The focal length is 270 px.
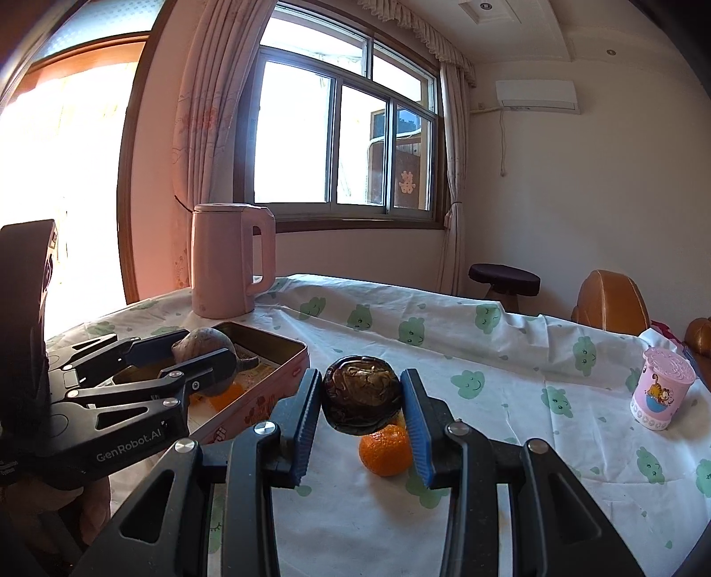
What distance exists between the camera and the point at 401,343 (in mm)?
411

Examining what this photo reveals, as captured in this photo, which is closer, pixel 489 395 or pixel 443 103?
pixel 489 395

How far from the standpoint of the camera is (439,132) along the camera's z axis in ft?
6.50

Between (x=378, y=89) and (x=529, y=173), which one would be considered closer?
(x=378, y=89)

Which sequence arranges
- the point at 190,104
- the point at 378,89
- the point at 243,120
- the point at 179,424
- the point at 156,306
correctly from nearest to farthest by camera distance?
the point at 179,424
the point at 156,306
the point at 190,104
the point at 243,120
the point at 378,89

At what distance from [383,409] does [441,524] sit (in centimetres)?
13.0

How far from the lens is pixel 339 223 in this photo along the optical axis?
59.67 inches

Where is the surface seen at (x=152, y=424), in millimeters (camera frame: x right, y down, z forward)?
(-82, 47, 78)

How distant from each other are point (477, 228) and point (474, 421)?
2.47 m

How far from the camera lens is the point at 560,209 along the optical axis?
1.74m

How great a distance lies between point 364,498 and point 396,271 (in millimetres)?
1880

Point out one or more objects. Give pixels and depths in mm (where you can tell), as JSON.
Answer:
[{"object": "pink cup", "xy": [662, 395]}, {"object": "tin", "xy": [285, 344], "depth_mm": 325}, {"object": "dark brown wrinkled fruit", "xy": [361, 395], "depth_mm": 108}]

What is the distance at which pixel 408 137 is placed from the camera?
1.90m

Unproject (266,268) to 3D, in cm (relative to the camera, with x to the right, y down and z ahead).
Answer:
(-16.8, -6.9, 47.9)

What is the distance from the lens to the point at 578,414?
231 millimetres

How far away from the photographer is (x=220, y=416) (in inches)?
7.32

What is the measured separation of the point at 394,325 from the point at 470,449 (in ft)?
1.22

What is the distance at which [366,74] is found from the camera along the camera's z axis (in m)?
1.37
